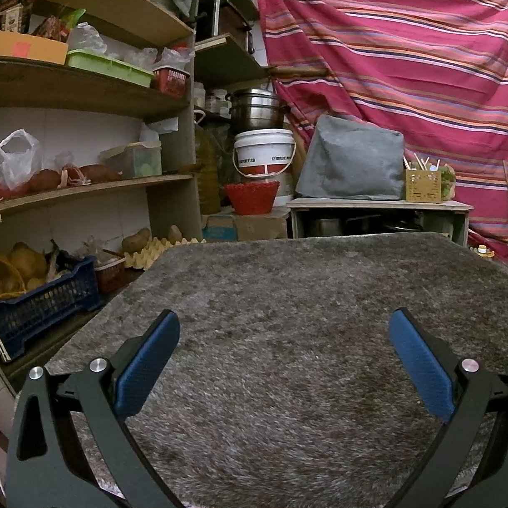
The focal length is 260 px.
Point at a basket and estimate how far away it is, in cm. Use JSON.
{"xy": [252, 199], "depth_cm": 99.9}
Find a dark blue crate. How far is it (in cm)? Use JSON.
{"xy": [67, 293], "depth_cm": 42.1}
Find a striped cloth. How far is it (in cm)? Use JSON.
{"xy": [427, 60], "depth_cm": 96.5}
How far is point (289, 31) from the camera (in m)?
1.124
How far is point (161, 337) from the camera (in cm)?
8.8
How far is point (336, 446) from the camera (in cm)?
13.5
